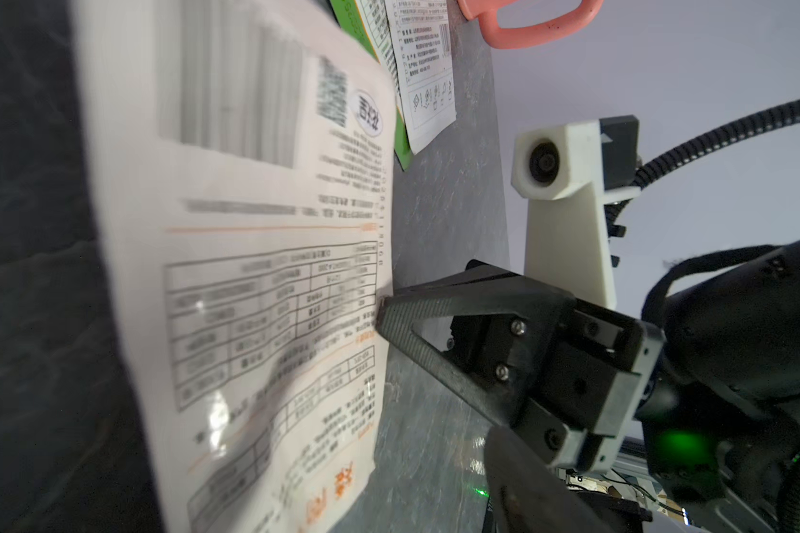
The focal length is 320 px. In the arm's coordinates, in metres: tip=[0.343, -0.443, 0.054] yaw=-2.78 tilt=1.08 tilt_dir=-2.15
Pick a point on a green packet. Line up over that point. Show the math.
Green packet: pixel (358, 1)
Where the gripper would land: (286, 424)
Error right in the picture ≈ 0.025 m
Error up in the picture ≈ 0.159 m
Picture right, in the arm's axes = (cos(yaw), sin(yaw)) = (cos(-2.78), sin(-2.78)) = (-0.935, -0.354)
Picture up, in the arm's axes = (-sin(yaw), cos(yaw)) = (0.354, -0.935)
Move = error right * picture right + error up * picture up = 0.025 * (-0.935, -0.354) + 0.159 * (0.354, -0.935) = (0.033, -0.158) m
Target = tip + move = (0.343, -0.443) + (0.033, -0.158) = (0.376, -0.601) m
Length of the move = sqrt(0.033^2 + (-0.158)^2) = 0.161 m
Lined up before moving (within 0.02 m)? 0.161 >= 0.02, so no
